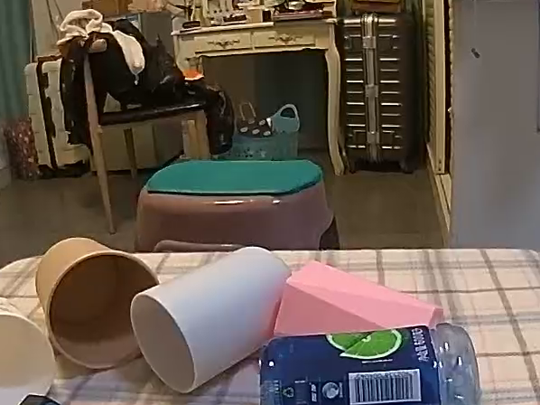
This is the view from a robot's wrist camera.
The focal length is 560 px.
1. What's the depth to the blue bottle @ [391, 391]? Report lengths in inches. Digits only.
10.2
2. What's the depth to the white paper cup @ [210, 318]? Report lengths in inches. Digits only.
13.2
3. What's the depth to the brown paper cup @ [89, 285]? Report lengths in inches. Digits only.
17.3
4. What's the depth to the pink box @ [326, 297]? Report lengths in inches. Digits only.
13.6
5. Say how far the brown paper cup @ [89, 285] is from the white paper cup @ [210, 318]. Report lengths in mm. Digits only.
160
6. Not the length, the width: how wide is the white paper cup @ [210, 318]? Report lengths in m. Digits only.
0.063
